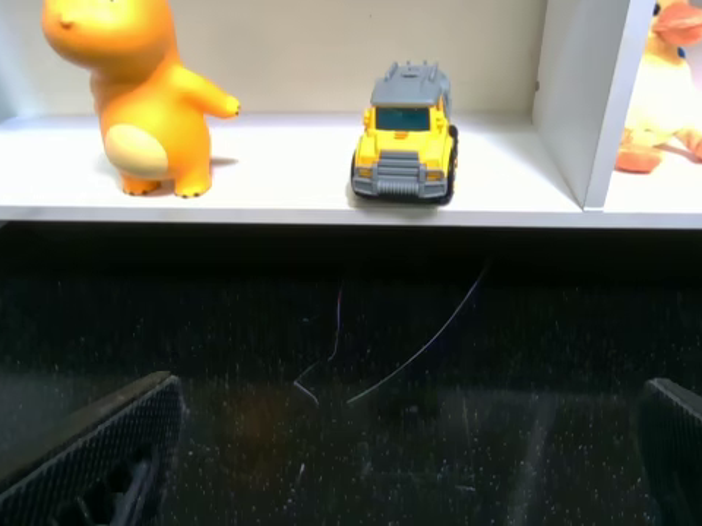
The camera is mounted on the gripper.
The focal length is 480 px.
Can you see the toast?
No.
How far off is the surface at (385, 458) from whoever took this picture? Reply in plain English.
From the look of it, the surface at (385, 458) is 25.6 cm from the camera.
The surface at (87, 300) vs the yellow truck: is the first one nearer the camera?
No.
